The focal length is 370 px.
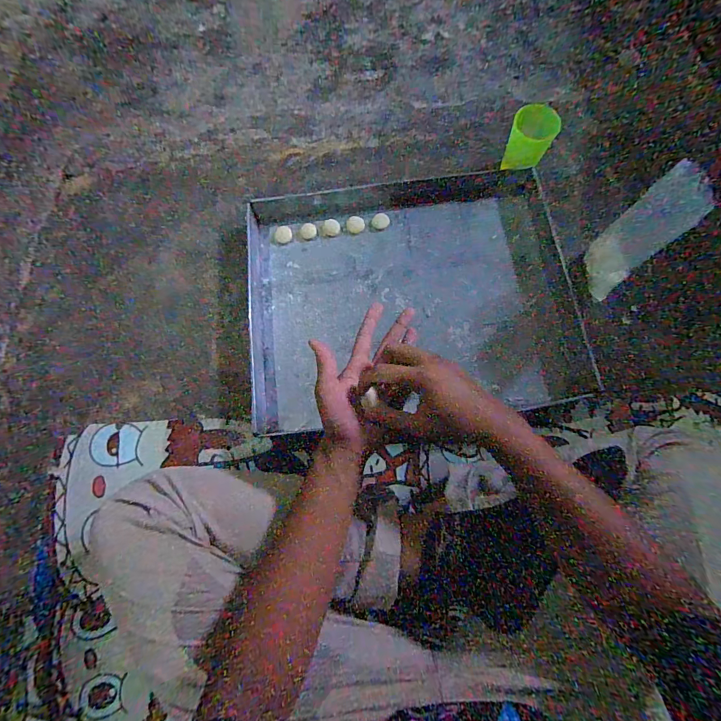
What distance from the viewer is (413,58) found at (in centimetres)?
77.7

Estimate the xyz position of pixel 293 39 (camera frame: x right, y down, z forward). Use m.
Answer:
(-0.145, -0.707, 0.809)

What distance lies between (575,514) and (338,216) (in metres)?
0.592

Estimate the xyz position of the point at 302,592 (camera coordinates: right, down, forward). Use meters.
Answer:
(-0.062, 0.249, 0.401)

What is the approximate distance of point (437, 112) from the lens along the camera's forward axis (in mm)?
722

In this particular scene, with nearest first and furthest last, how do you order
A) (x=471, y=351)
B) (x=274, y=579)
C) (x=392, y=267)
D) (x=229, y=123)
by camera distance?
(x=274, y=579), (x=471, y=351), (x=392, y=267), (x=229, y=123)

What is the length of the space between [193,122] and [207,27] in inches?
10.46

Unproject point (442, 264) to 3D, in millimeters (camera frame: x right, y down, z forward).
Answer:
(146, -170, 639)

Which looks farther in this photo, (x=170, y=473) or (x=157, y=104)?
(x=157, y=104)

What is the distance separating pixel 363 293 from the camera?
2.127 feet

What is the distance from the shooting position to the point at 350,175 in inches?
27.58

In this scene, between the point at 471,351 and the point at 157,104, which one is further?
the point at 157,104

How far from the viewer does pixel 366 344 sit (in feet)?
1.432

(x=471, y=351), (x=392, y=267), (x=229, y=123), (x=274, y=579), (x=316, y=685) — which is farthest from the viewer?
(x=229, y=123)

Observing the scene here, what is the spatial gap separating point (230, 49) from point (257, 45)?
0.198ft

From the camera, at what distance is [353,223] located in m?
0.679

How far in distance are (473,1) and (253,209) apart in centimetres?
69.6

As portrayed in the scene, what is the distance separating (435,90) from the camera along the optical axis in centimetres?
74.4

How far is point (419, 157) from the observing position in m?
0.686

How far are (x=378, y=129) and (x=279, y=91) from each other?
23.9 centimetres

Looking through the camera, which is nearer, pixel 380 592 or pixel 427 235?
pixel 380 592

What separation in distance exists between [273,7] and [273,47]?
115 millimetres

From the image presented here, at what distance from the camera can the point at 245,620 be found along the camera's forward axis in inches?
15.02
